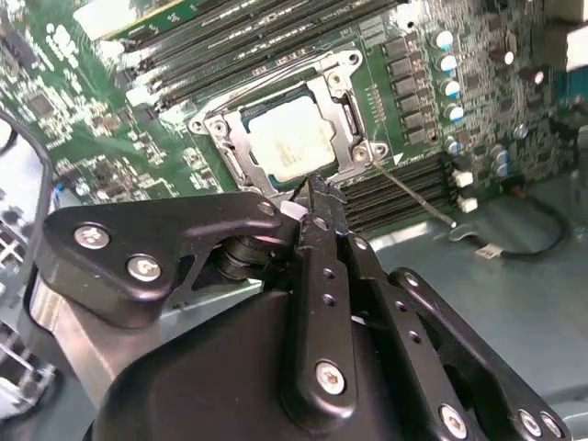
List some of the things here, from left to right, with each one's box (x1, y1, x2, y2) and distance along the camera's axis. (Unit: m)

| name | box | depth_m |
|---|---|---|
| black cable | [0, 109, 53, 280] | 0.197 |
| green motherboard | [0, 0, 563, 204] | 0.182 |

